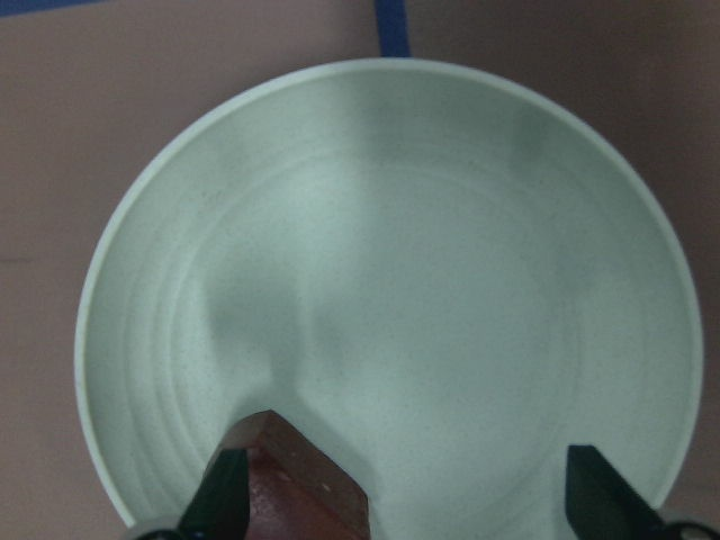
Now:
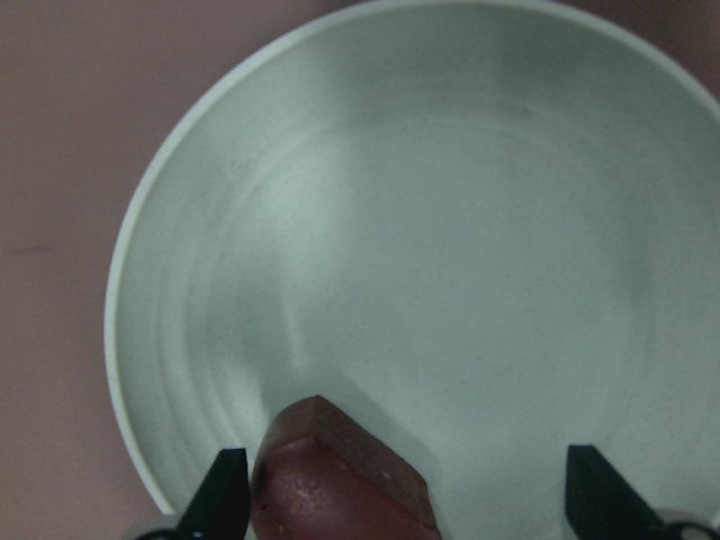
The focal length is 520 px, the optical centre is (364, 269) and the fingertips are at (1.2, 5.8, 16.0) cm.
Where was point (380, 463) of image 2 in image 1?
[323, 476]
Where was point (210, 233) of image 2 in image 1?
[180, 255]
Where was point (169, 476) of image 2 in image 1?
[126, 478]
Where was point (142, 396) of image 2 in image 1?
[106, 403]
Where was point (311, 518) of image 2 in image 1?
[252, 522]
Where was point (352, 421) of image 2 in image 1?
[301, 435]
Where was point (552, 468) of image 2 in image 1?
[486, 489]
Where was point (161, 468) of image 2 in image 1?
[120, 470]
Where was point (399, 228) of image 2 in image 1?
[353, 261]
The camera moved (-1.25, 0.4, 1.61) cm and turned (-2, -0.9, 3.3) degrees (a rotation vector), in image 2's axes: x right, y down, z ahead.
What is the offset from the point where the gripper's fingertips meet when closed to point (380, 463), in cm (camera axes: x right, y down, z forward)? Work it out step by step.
In image 1: (323, 476)
Lens distortion: small
With the camera's turn undone = (323, 476) rotated by (2, 0.9, -3.3) degrees = (343, 457)
Shift in x = 343 - 380 = -37 px
Pixels from centre = 343 - 364 = -21 px
Depth = (focal length · move right - pixels from centre · move ahead) / shift = (520 · (-1.25) - (-21) · 1.61) / (-37) = (-650 - (-33.81)) / (-37) = -616.19 / (-37) = 16.7 cm
Right of the camera = (x - centre x) · depth / focal length = (380 - 364) · 16.7 / 520 = 0.5 cm
Down from the camera = (y - centre y) · depth / focal length = (463 - 269) · 16.7 / 520 = 6.2 cm
From the fingertips = (right, down, depth) - fingertips = (0.5, 6.2, 16.7) - (1.2, 5.8, 16.0) = (-0.7, 0.4, 0.7) cm
Would the fingertips close on that exact spot? maybe
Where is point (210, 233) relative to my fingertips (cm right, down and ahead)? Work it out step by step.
In image 1: (180, 255)
Lens distortion: small
With the camera's turn undone = (180, 255) rotated by (2, 0.9, -3.3) degrees = (188, 247)
Shift in x = 188 - 210 = -22 px
Pixels from centre = 188 - 364 = -176 px
Depth = (focal length · move right - pixels from centre · move ahead) / shift = (520 · (-1.25) - (-176) · 1.61) / (-22) = (-650 - (-283.36)) / (-22) = -366.64 / (-22) = 16.7 cm
Right of the camera = (x - centre x) · depth / focal length = (210 - 364) · 16.7 / 520 = -4.9 cm
Down from the camera = (y - centre y) · depth / focal length = (233 - 269) · 16.7 / 520 = -1.2 cm
From the fingertips = (right, down, depth) - fingertips = (-4.9, -1.2, 16.7) - (1.2, 5.8, 16.0) = (-6.1, -7.0, 0.7) cm
Would the fingertips close on that exact spot? no
